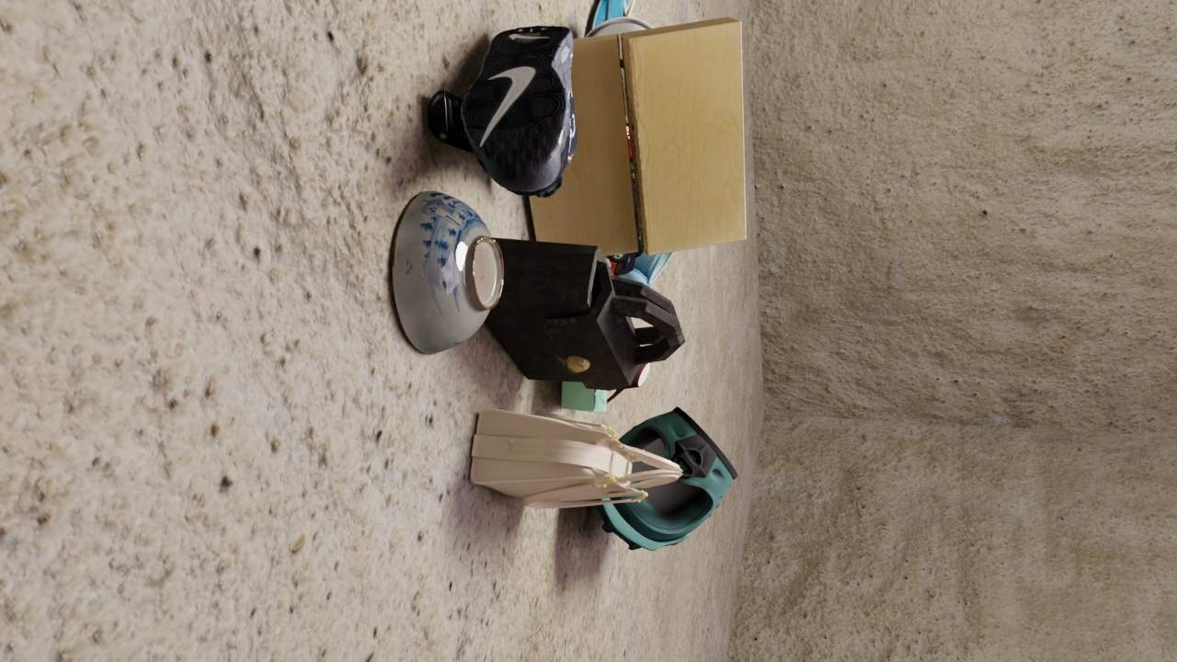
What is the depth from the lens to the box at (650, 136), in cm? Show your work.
Edges: (653, 28), (651, 253)
Actual span across the view ~ 25.5 cm
Span in pixels = sqrt((653 - 651)**2 + (253 - 28)**2) = 225 px
Focal length ~ 840 px
Depth = focal length * actual span / span in pixels = 840 * 25.5 / 225 = 95.2 cm
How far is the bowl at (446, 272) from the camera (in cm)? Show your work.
Edges: (436, 191), (436, 353)
Actual span across the view ~ 14.5 cm
Span in pixels = 353 - 191 = 162 px
Depth = focal length * actual span / span in pixels = 840 * 14.5 / 162 = 75.2 cm
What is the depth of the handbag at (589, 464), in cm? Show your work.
Edges: (470, 448), (683, 473)
Actual span across the view ~ 22.9 cm
Span in pixels = sqrt((683 - 470)**2 + (473 - 448)**2) = 214 px
Depth = focal length * actual span / span in pixels = 840 * 22.9 / 214 = 89.9 cm
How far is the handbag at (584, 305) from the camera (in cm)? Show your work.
Edges: (484, 323), (679, 323)
Actual span across the view ~ 20.7 cm
Span in pixels = 679 - 484 = 195 px
Depth = focal length * actual span / span in pixels = 840 * 20.7 / 195 = 89.2 cm
